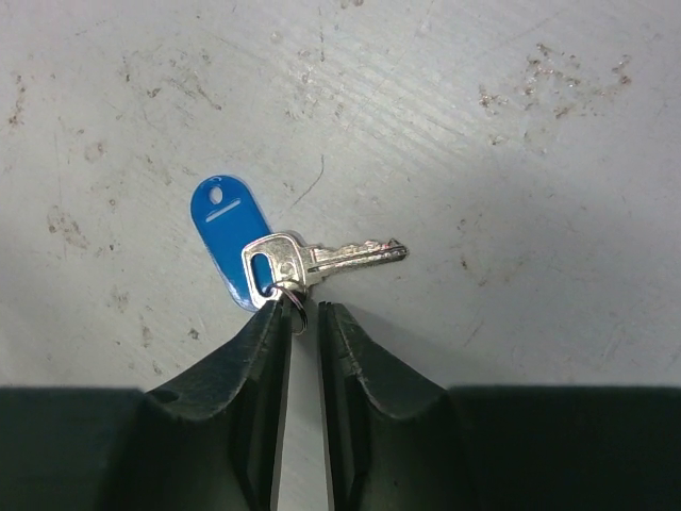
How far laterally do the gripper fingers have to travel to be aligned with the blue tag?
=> Estimate: 26 mm left.
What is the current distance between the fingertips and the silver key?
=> approx 15 mm
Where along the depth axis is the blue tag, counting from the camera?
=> 156 mm.
